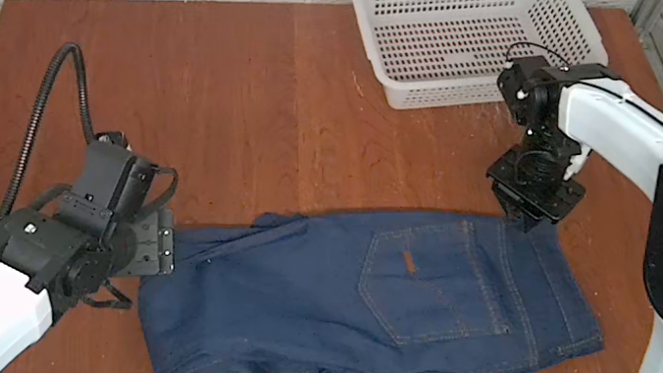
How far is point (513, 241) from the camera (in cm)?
93.5
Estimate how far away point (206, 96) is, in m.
1.132
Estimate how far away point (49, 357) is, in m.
0.864
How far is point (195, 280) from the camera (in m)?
0.849
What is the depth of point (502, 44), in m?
1.206
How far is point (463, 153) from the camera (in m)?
1.071
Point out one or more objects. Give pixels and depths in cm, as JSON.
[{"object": "dark blue denim trousers", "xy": [289, 309], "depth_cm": 87.7}]
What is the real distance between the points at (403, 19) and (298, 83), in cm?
23.8
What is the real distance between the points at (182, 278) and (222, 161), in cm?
23.5
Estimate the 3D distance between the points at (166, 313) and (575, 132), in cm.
49.6
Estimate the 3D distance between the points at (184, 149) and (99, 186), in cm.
46.3
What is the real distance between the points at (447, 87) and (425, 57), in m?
0.146
